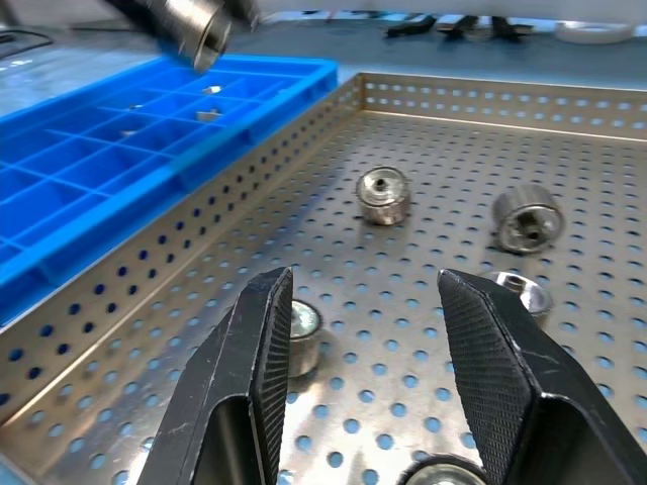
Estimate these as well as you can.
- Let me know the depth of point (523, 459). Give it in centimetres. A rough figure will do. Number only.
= 6
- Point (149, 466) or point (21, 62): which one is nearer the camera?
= point (149, 466)
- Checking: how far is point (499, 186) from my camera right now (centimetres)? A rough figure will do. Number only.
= 29
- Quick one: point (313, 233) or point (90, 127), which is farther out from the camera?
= point (90, 127)
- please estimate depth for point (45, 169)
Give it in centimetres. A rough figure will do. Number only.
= 32
